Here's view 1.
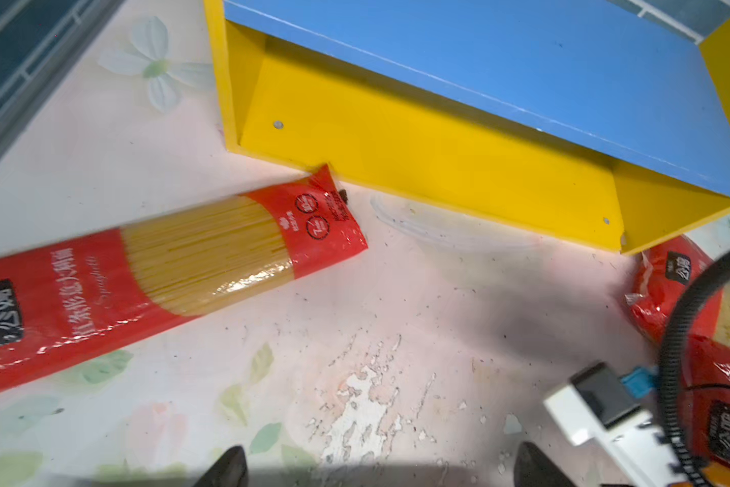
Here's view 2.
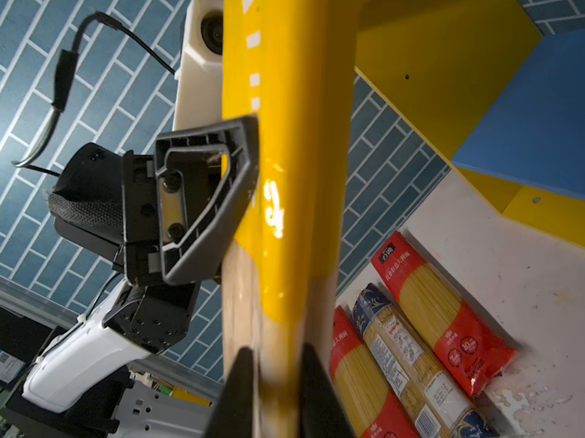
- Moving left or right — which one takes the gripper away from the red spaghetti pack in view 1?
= right
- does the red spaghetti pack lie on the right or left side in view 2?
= right
